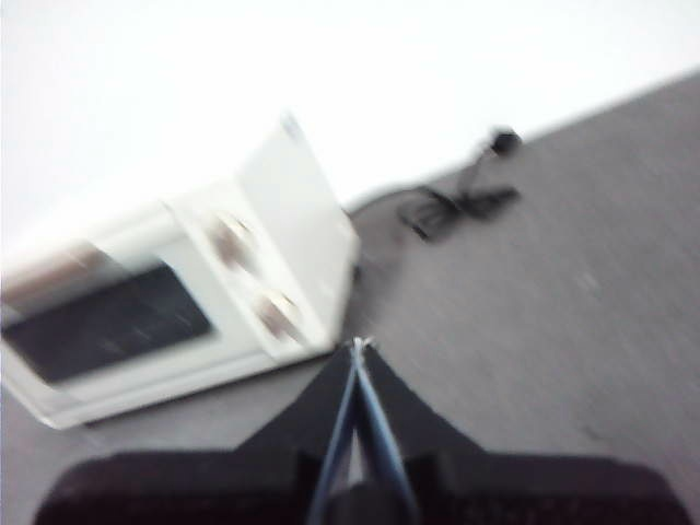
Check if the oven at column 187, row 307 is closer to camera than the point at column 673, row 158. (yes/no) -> Yes.
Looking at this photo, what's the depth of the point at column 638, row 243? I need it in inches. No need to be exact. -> The point at column 638, row 243 sits about 17 in away.
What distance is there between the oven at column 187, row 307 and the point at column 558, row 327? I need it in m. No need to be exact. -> roughly 0.31 m
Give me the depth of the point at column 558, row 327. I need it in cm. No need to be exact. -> 38 cm or so.
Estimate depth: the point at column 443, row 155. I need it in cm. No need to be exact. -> About 76 cm.
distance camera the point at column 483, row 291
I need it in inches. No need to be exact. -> 18 in.
